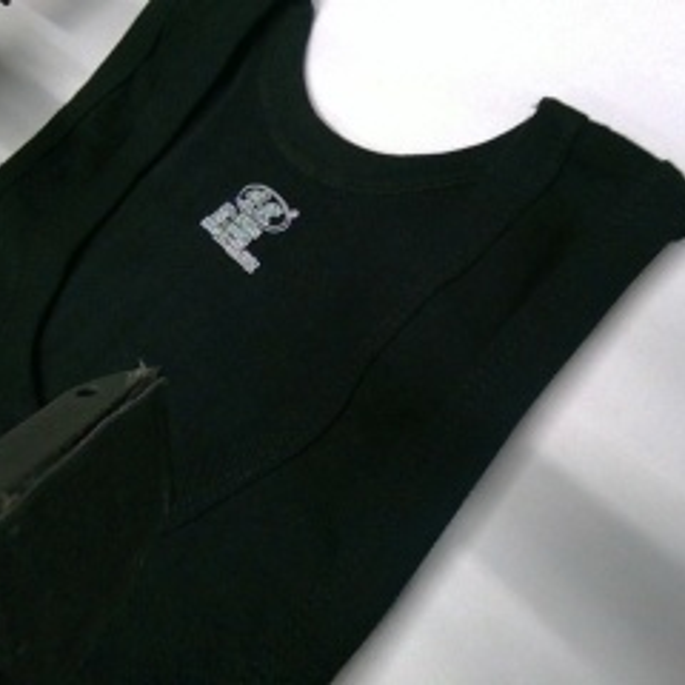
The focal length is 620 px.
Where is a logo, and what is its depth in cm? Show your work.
Position in the image: (258, 215)
Endpoints: (226, 248), (279, 195)
Size in pixels = sqrt((279 - 226)^2 + (248 - 195)^2) = 75 px
Real size ≈ 2.2 cm
Distance = focal length * real size / size in pixels = 620 * 2.2 / 75 = 18.2 cm
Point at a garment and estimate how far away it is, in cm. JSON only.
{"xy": [358, 292], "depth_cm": 16.6}
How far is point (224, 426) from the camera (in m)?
0.16
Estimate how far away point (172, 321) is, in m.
0.18
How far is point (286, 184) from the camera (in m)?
0.19
